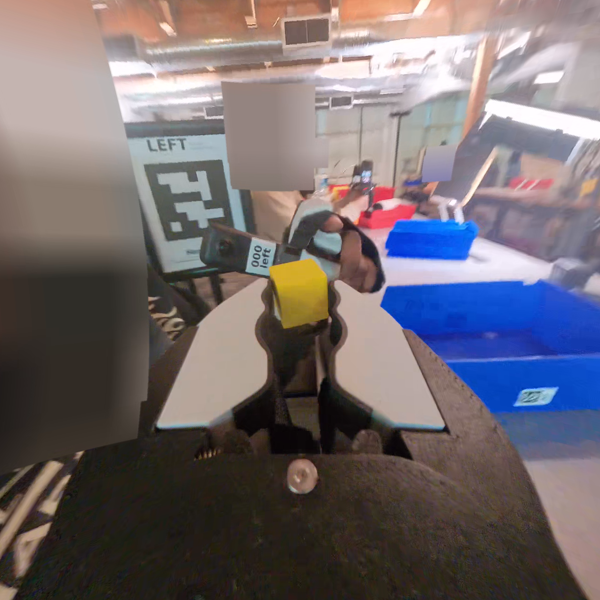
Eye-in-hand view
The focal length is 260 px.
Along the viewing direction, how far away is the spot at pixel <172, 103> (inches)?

About 185.4 in from the camera.

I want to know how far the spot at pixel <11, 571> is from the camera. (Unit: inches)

Close to 6.0 in.

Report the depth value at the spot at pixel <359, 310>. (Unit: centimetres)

It's about 10.3 cm away.

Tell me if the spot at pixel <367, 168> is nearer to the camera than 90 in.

yes

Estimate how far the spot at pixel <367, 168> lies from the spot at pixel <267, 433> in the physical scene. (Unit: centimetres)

Around 131.7 cm.

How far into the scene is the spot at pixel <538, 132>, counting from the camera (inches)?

Somewhere near 26.0 in.

